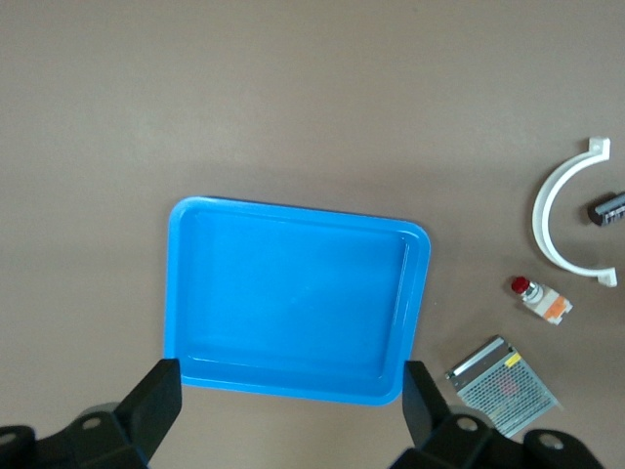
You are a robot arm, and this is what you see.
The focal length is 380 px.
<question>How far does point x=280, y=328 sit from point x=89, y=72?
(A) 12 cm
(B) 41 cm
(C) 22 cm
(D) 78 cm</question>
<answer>(B)</answer>
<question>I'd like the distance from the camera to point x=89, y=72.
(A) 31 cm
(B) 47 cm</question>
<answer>(B)</answer>
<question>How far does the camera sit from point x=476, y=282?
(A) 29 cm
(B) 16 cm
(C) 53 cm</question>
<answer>(C)</answer>
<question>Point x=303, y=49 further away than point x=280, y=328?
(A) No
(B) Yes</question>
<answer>(A)</answer>
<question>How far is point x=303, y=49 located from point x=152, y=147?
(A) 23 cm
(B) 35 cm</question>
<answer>(A)</answer>
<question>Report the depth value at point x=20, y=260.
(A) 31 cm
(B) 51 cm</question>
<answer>(B)</answer>
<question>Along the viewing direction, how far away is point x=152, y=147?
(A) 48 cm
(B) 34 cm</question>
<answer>(A)</answer>
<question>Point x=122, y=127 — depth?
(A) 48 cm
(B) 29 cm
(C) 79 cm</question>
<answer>(A)</answer>
